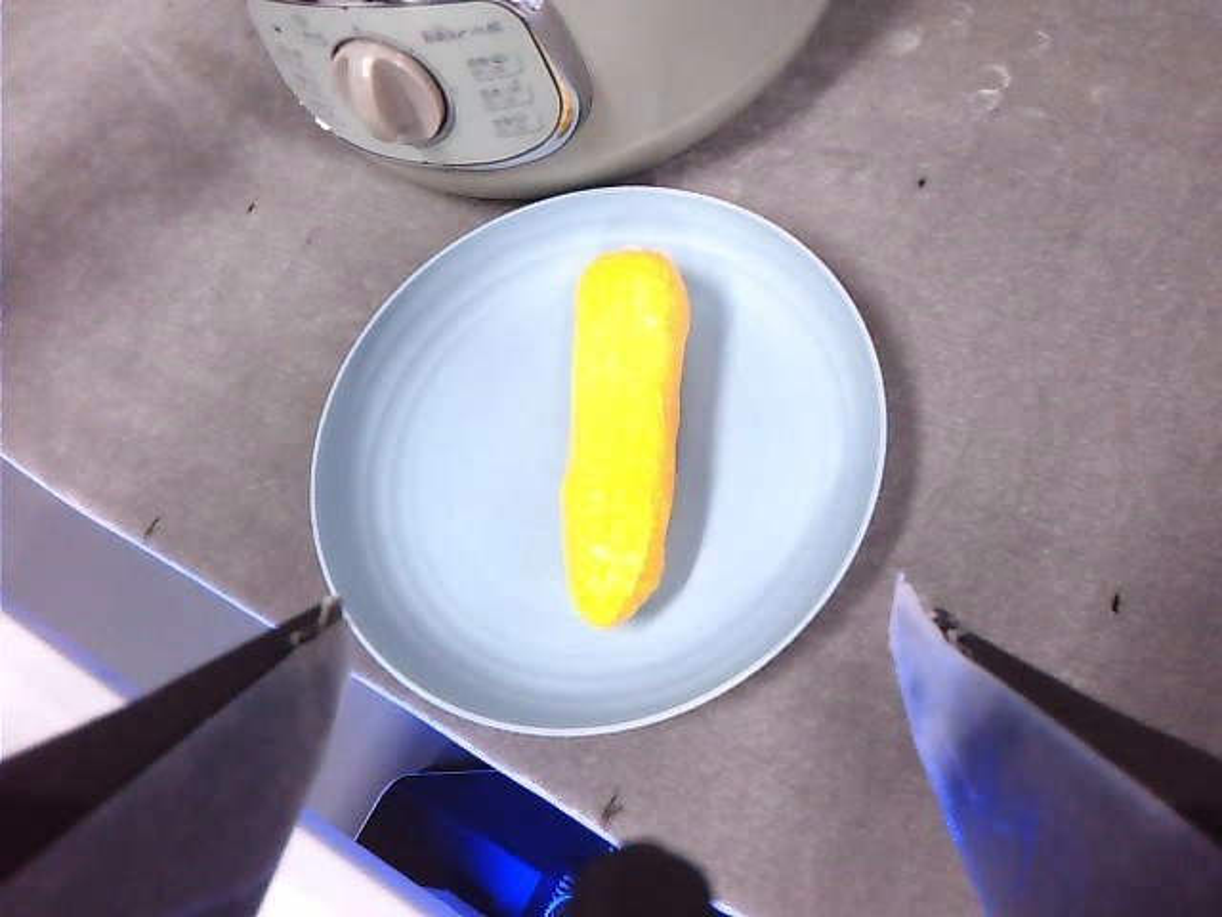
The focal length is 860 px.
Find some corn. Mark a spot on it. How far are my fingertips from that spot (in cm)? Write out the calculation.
Where the fingertips would meet: pixel (625, 622), depth ≈ 13.4 cm
Corn: pixel (634, 314), depth ≈ 28.6 cm
Ahead = object depth − fingertip depth = 28.6 − 13.4 = 15.2 cm
Right of the fingertips ≈ 0.3 cm
Down from the fingertips ≈ -7.3 cm
Total distance = √(ahead² + right² + down²) = √(15.2² + 0.3² + (-7.3)²) = 16.9 cm
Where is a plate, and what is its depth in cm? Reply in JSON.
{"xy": [443, 430], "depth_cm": 32.8}
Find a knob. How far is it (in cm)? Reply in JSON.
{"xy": [388, 86], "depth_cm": 28.3}
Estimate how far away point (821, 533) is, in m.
0.27
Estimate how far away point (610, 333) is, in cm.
28.7
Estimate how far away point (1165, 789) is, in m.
0.06
